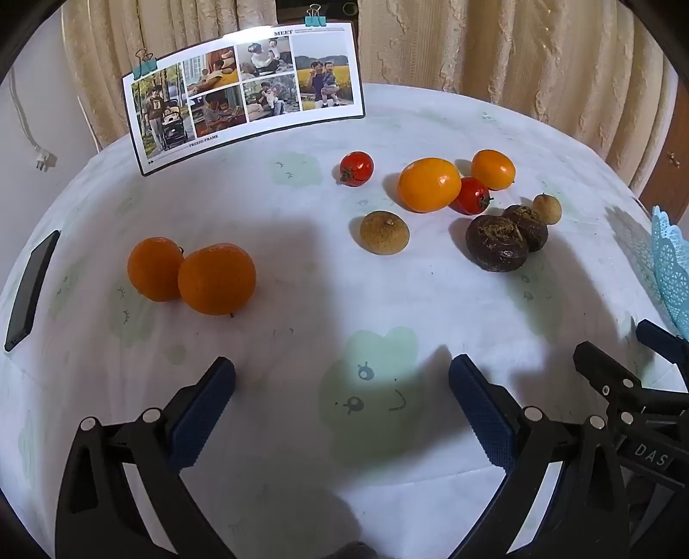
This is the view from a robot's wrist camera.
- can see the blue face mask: No
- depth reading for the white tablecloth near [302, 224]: 6.7 inches
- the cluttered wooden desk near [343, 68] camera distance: Not found
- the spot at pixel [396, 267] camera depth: 5.8 inches
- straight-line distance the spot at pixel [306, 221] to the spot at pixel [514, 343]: 5.8 inches
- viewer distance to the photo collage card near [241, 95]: 9.3 inches
